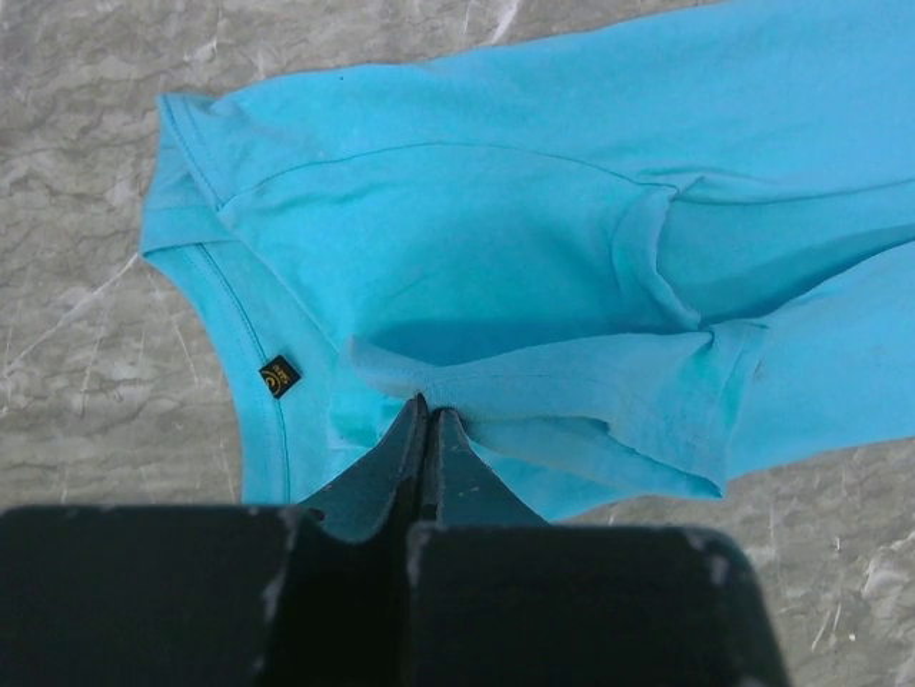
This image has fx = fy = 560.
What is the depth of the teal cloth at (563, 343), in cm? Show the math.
Real span ≈ 22.3 cm
Endpoints: (515, 46), (590, 507)
Apparent span = √((590 − 515)² + (507 − 46)²) = 467 px
Depth = focal length × real span ÷ apparent span = 560 × 22.3 ÷ 467 = 26.7 cm
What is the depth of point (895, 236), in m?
0.270
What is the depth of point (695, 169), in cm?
26.4
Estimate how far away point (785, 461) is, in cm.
28.3
